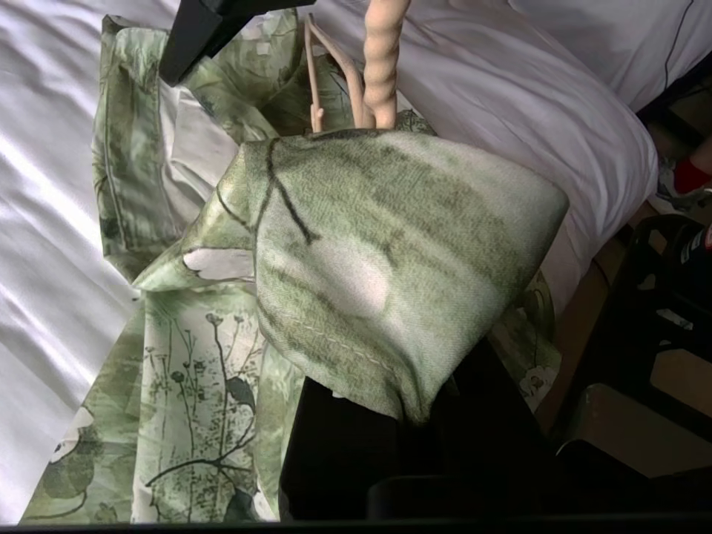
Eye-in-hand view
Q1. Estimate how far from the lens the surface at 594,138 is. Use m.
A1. Somewhere near 0.489 m.

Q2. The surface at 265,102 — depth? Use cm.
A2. Roughly 36.8 cm from the viewpoint.

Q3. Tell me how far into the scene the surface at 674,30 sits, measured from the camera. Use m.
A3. Close to 0.911 m.

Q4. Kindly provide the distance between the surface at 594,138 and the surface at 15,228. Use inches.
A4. Around 19.9 in, point to point.

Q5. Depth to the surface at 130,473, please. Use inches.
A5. 9.9 in or so.

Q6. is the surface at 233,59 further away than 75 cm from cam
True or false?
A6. false

